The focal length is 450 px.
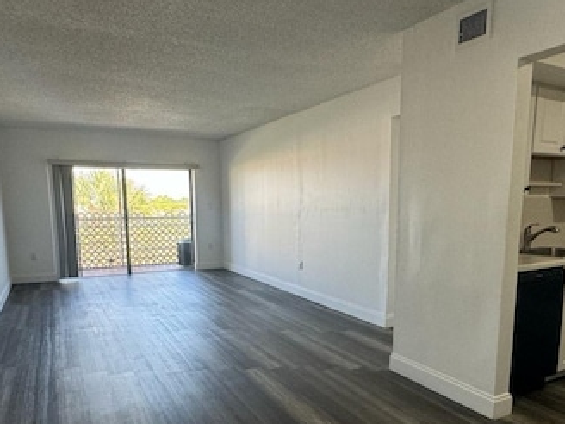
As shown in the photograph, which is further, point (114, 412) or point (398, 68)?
point (398, 68)

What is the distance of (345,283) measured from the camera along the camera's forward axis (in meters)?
4.91

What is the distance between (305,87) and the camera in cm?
459

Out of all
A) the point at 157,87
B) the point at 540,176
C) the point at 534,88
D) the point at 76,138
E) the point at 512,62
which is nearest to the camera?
the point at 512,62

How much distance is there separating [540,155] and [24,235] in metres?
6.85

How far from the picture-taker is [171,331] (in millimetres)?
4242

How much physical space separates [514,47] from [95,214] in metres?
7.69

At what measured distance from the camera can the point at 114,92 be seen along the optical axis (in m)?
4.79

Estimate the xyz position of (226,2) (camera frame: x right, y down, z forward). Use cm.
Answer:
(-31, -115, 273)

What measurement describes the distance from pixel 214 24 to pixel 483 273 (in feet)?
7.39

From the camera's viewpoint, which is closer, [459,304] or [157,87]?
[459,304]

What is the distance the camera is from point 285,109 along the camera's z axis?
5693 millimetres

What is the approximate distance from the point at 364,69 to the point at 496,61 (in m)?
1.60

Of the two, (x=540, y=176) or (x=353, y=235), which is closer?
(x=540, y=176)

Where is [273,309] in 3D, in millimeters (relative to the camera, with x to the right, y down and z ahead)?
(-103, 1156, 5113)

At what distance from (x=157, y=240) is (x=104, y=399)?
659cm

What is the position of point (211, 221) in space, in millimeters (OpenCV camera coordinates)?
(-1281, 233, 8235)

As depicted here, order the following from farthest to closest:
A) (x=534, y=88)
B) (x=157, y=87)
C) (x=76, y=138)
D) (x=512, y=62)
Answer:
1. (x=76, y=138)
2. (x=157, y=87)
3. (x=534, y=88)
4. (x=512, y=62)

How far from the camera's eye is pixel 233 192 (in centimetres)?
779

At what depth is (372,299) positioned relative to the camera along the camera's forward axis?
4.48 m

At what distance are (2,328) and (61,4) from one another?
10.5 ft

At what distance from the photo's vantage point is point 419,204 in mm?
3001

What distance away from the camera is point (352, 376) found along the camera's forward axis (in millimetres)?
3086
